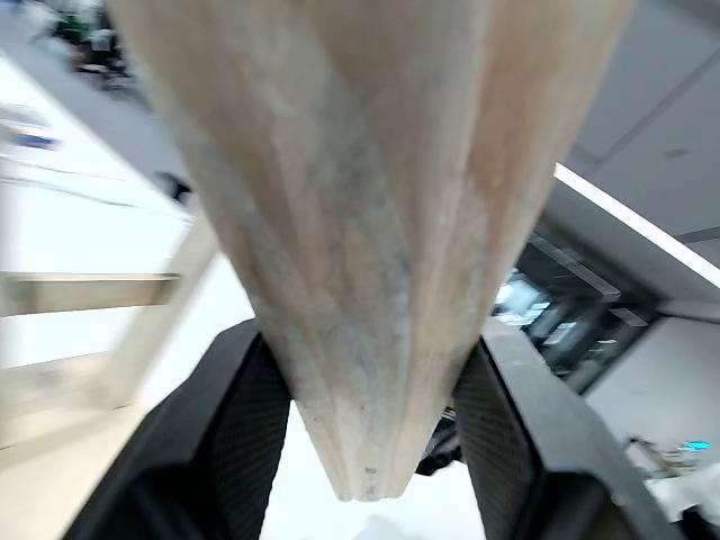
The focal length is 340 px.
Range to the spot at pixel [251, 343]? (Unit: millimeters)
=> 70 mm
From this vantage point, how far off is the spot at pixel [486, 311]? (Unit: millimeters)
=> 65 mm
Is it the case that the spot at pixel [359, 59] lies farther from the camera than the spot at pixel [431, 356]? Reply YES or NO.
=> NO
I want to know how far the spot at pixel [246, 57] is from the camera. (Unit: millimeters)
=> 38 mm
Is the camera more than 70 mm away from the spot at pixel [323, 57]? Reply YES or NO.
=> NO
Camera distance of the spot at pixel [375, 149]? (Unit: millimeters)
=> 44 mm
